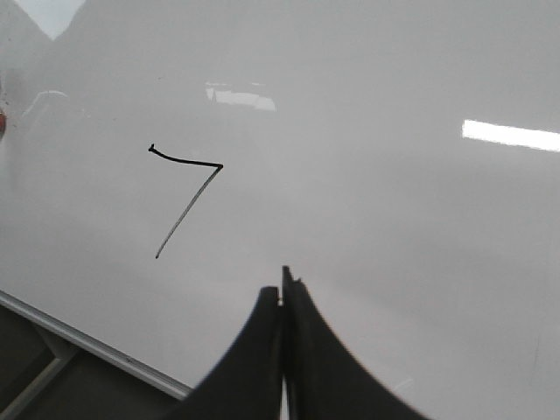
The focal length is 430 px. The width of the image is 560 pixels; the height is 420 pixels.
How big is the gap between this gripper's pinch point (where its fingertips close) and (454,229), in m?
0.237

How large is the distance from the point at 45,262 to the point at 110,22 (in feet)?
0.954

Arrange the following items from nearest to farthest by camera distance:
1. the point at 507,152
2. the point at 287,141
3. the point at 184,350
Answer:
1. the point at 507,152
2. the point at 287,141
3. the point at 184,350

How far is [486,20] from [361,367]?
0.300 m

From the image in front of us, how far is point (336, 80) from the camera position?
1.143ft

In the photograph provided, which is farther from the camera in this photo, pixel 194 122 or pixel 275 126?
pixel 194 122

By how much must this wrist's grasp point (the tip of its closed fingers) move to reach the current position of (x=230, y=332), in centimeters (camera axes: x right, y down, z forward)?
(-4.8, 9.5, 29.8)

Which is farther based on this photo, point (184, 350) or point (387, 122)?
point (184, 350)

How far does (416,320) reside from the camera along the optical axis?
33.5cm

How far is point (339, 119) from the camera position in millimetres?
350

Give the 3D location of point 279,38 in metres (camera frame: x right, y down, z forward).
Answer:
(0.002, -0.138, 0.368)

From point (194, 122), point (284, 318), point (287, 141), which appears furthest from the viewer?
point (194, 122)

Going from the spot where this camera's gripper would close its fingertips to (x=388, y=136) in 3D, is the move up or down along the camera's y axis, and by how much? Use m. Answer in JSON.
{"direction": "up", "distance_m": 0.081}

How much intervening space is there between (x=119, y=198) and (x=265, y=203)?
17.7 centimetres

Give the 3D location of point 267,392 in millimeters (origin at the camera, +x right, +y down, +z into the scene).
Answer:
(-2, 30, 69)

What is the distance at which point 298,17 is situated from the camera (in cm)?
35.9

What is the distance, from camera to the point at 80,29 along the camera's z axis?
466 mm

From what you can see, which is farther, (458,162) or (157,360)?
(157,360)

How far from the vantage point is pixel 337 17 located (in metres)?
0.344

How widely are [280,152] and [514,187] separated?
0.181m

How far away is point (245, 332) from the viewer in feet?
0.287

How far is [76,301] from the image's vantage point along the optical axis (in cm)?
50.9

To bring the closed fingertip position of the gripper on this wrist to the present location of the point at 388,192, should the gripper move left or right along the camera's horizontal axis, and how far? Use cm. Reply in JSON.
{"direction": "right", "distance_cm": 8.4}

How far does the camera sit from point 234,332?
41.2 cm

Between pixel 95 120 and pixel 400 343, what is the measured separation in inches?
14.85

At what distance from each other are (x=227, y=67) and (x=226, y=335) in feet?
0.827

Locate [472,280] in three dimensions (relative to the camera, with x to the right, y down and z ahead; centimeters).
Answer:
(14.1, 5.8, 31.4)
